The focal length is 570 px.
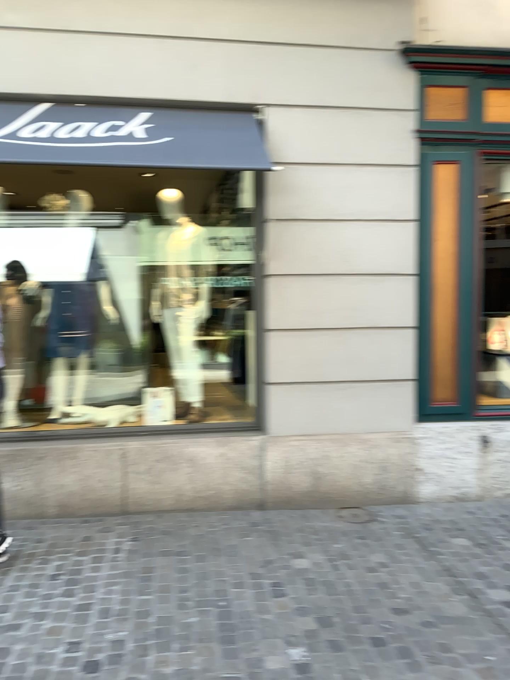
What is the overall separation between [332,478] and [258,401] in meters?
0.81

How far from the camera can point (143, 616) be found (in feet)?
9.21

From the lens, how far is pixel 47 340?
4.42 m

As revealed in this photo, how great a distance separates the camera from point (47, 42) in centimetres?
385

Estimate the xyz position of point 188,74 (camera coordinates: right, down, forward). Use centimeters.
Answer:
(-47, -185, 399)

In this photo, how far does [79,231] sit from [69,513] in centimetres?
215

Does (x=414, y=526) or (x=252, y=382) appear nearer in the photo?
(x=414, y=526)

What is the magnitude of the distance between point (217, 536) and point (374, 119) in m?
3.17

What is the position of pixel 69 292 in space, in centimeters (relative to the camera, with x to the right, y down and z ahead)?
(-147, -36, 448)

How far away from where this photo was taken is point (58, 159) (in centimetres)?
352

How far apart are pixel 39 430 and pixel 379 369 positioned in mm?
2549

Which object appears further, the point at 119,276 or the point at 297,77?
the point at 119,276

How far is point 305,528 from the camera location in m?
3.88

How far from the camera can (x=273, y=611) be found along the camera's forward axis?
2.87 metres

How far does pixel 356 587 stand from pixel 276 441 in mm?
1345

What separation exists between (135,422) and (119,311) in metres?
0.93

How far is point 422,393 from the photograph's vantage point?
4.41 metres

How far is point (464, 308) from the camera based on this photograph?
438 cm

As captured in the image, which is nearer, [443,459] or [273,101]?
[273,101]

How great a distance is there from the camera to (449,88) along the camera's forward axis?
4.29 metres

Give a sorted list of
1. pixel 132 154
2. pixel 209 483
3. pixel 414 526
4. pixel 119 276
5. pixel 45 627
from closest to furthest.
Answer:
pixel 45 627
pixel 132 154
pixel 414 526
pixel 209 483
pixel 119 276

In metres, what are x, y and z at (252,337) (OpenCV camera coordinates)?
(-0.03, 0.00, 4.31)

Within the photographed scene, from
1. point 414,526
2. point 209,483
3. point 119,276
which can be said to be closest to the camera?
point 414,526
